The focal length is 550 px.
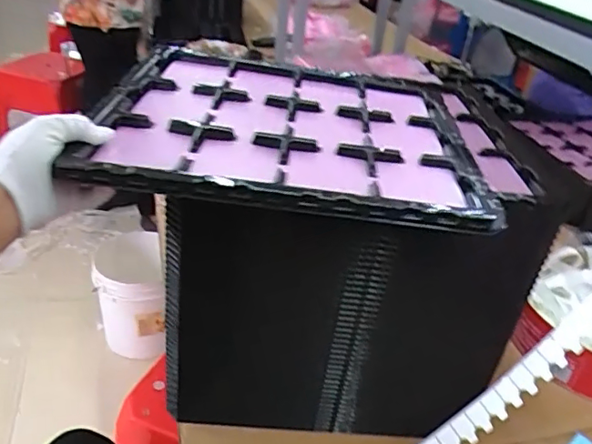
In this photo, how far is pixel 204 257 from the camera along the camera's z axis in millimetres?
489

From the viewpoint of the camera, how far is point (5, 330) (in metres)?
1.546

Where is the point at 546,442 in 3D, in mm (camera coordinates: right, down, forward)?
(312, 275, 685)

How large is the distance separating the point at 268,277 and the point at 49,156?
21.1 cm

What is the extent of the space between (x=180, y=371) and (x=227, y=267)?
17.0 centimetres

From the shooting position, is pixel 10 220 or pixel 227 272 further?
pixel 227 272

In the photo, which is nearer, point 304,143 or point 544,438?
point 304,143

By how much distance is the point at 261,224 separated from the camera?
44.7cm

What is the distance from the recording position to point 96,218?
1.837 m

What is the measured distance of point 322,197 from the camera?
0.434 metres

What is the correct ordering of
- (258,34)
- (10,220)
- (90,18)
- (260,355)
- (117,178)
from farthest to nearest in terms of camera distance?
(258,34)
(90,18)
(260,355)
(117,178)
(10,220)

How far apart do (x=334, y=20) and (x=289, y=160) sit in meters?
1.527

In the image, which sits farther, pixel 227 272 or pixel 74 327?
pixel 74 327

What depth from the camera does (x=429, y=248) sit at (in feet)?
1.658

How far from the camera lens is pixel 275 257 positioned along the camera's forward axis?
1.594 feet

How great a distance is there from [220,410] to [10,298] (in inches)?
47.88

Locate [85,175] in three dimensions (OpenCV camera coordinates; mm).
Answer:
(-161, -36, 420)

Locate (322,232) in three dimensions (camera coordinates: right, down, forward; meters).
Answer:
(0.022, 0.009, 0.458)

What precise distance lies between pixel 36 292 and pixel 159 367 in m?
0.812

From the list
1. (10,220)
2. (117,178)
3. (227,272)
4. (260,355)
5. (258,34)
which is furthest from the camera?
(258,34)

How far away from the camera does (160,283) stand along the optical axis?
1419mm

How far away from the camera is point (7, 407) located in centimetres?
142.7

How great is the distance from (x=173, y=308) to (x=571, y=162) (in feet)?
3.335
